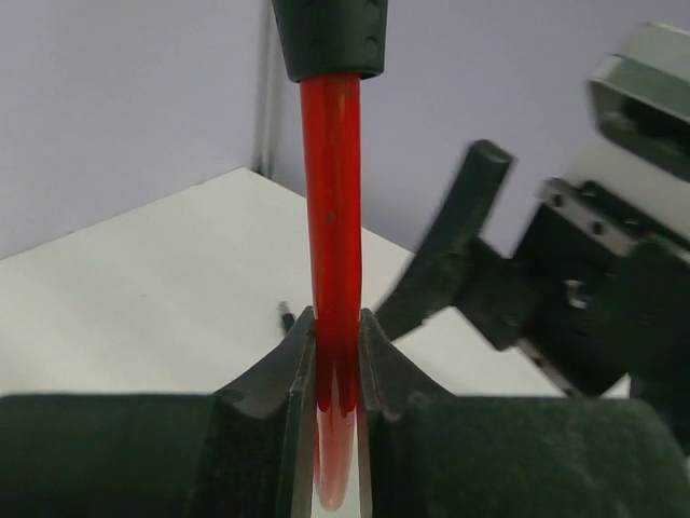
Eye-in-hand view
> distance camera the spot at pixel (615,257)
Estimated at 165 mm.
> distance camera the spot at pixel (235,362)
Estimated at 444 mm.
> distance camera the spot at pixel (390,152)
Estimated at 669 mm.
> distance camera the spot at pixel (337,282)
Estimated at 101 mm.
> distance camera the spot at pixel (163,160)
Estimated at 628 mm.
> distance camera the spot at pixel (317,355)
Estimated at 111 mm.
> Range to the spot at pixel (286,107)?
Depth: 737 mm.
